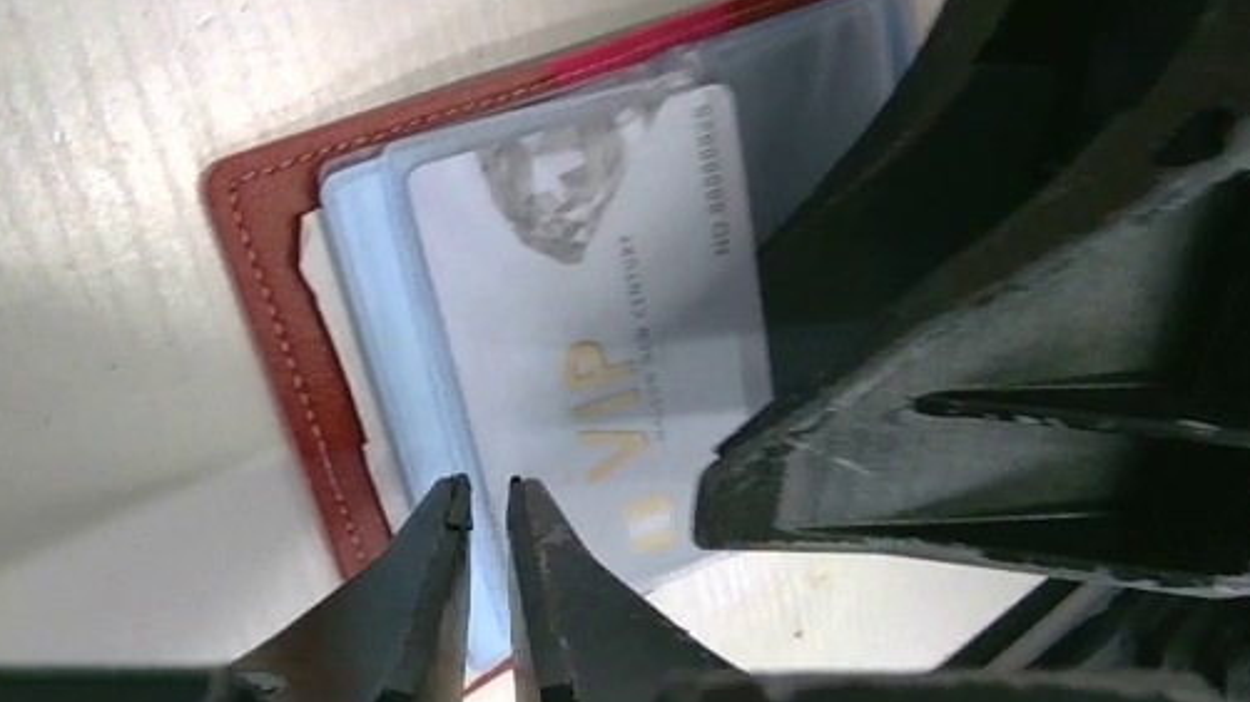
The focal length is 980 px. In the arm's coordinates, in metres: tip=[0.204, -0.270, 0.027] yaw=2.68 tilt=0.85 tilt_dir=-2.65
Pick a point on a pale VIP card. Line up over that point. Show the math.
Pale VIP card: pixel (586, 245)
Where the gripper would land: (434, 472)
Error right in the image ≈ 0.030 m
Error up in the image ≈ 0.037 m
Image right, in the arm's axes = (cos(yaw), sin(yaw)) = (cos(2.68), sin(2.68)) = (-0.895, 0.445)
Image up, in the arm's axes = (-sin(yaw), cos(yaw)) = (-0.445, -0.895)
Move = error right × image right + error up × image up = 0.030 × (-0.895, 0.445) + 0.037 × (-0.445, -0.895) = (-0.043, -0.020) m
Goal = tip + move = (0.204, -0.270) + (-0.043, -0.020) = (0.161, -0.290) m
Distance to move = √((-0.043)² + (-0.020)²) = 0.047 m
Lined up before the move (within 0.02 m)? 0.047 ≥ 0.02, so no
